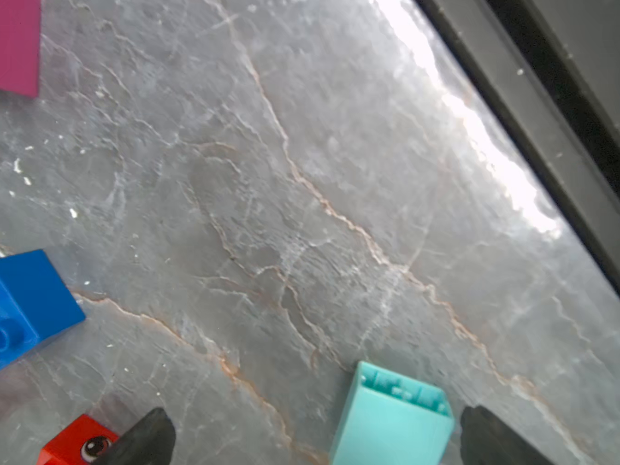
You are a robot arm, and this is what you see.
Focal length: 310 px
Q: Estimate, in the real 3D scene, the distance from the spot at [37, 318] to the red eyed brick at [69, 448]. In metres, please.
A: 0.053
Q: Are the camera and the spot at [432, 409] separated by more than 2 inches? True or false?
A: true
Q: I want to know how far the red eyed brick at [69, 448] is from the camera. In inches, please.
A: 4.9
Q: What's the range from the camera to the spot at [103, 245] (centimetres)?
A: 12.2
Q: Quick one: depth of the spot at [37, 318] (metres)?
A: 0.113
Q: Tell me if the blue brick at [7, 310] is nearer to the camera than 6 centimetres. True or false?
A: false
